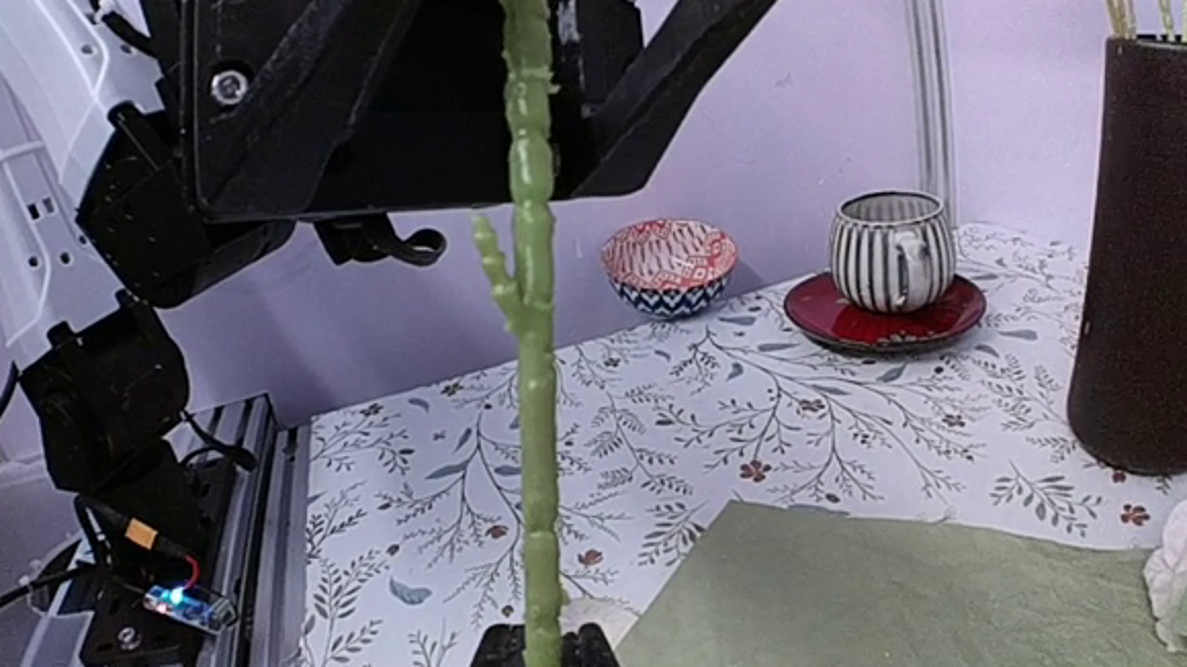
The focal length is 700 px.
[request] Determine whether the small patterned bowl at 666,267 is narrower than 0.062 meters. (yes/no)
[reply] no
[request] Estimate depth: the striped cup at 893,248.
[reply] 44 centimeters
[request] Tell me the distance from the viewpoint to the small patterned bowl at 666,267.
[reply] 59 centimeters
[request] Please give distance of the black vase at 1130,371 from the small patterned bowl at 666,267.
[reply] 39 centimeters
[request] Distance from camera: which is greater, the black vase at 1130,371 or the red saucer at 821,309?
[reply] the red saucer
